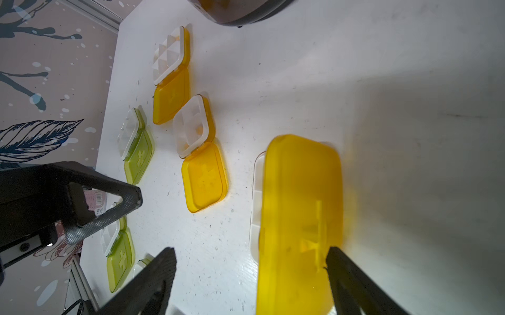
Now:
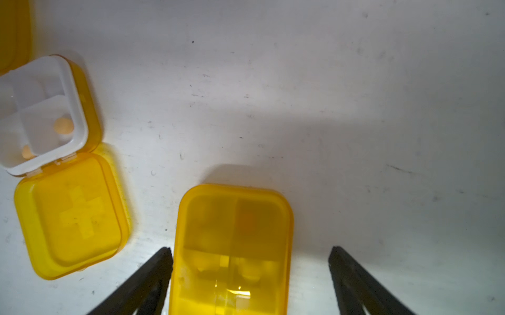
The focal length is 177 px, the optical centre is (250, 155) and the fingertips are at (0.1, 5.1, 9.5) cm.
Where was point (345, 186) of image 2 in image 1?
[389, 142]
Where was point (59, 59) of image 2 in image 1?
[198, 96]
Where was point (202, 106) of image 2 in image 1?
[266, 102]
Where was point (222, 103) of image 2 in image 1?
[278, 96]
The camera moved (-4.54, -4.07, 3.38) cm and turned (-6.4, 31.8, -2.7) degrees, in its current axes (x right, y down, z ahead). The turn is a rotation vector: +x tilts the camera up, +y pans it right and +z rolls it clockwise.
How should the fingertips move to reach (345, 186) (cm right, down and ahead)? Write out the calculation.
In image 1: (389, 142)
Lens distortion: small
Corrected for the turn = (389, 142) rotated by (6.4, -31.8, 2.7) degrees = (271, 130)
Disparity in x = 271 - 345 = -74 px
Pixels from centre = 271 - 250 = 21 px
Depth = (focal length · move right - pixels from centre · move ahead) / disparity = (177 · (-4.54) - 21 · 3.38) / (-74) = (-803.58 - 70.98) / (-74) = -874.56 / (-74) = 11.8 cm
Right of the camera ≈ 6.3 cm
Down from the camera ≈ 1.9 cm
From the fingertips = (right, down, depth) - fingertips = (6.3, 1.9, 11.8) - (0.1, 5.1, 9.5) = (6.2, -3.2, 2.3) cm
Between the fingers? no
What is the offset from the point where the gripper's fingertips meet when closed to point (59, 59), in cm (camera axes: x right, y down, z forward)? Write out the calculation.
In image 1: (198, 96)
Lens distortion: small
Corrected for the turn = (198, 96) rotated by (6.4, -31.8, 2.7) degrees = (49, 33)
Disparity in y = 33 - 59 = -26 px
Pixels from centre = 33 - 155 = -122 px
Depth = (focal length · move down - pixels from centre · move ahead) / disparity = (177 · (-4.07) - (-122) · 3.38) / (-26) = (-720.39 - (-412.36)) / (-26) = -308.03 / (-26) = 11.8 cm
Right of the camera ≈ -12.8 cm
Down from the camera ≈ -6.0 cm
From the fingertips = (right, down, depth) - fingertips = (-12.8, -6.0, 11.8) - (0.1, 5.1, 9.5) = (-12.9, -11.1, 2.3) cm
Between the fingers? no
